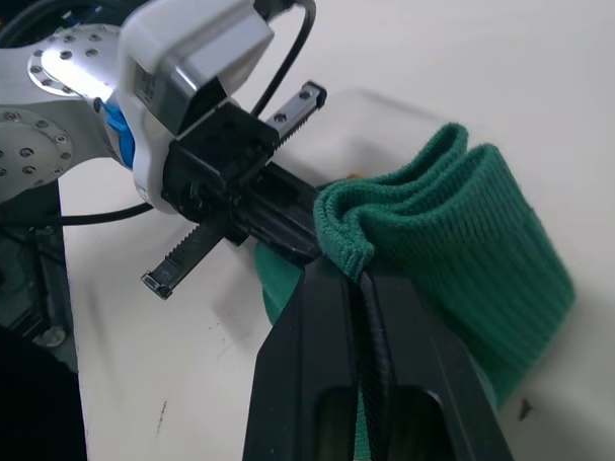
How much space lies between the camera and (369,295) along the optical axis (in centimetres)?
7.3

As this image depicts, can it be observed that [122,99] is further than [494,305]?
Yes

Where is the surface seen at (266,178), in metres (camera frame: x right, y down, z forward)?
(-0.018, -0.023, 0.174)

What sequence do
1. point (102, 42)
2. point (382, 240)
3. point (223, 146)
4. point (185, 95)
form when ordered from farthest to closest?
1. point (102, 42)
2. point (223, 146)
3. point (185, 95)
4. point (382, 240)

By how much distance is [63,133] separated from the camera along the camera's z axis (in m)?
0.206

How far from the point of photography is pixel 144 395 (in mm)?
219

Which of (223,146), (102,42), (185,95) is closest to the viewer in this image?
(185,95)

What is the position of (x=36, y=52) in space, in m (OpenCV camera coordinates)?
(-0.139, -0.092, 0.202)

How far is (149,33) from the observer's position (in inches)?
4.65

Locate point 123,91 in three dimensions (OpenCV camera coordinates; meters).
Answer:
(-0.069, -0.052, 0.148)

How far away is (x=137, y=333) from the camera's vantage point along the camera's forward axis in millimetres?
247

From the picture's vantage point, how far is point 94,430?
220 millimetres

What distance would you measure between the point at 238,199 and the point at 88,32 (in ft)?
0.439

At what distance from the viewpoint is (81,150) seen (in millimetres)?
220

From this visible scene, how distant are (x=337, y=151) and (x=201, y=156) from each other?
12.0 cm

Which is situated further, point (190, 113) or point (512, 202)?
point (190, 113)

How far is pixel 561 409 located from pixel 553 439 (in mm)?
10

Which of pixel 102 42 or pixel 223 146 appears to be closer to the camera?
pixel 223 146

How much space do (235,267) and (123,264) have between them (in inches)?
4.16

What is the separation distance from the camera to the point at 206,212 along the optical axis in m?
0.179

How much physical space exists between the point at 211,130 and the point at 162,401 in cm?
14.5

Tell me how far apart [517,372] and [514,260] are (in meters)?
0.042

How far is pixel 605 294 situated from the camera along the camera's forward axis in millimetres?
149
